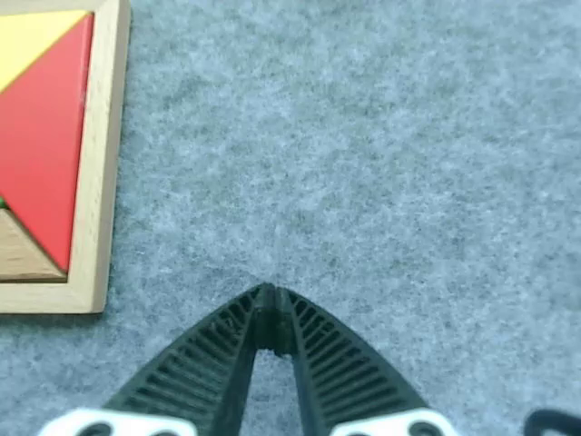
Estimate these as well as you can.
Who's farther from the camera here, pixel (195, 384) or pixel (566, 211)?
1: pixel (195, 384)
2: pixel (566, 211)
2
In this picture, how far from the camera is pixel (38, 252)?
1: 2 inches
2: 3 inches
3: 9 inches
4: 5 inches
4
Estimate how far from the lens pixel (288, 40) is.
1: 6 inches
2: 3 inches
1
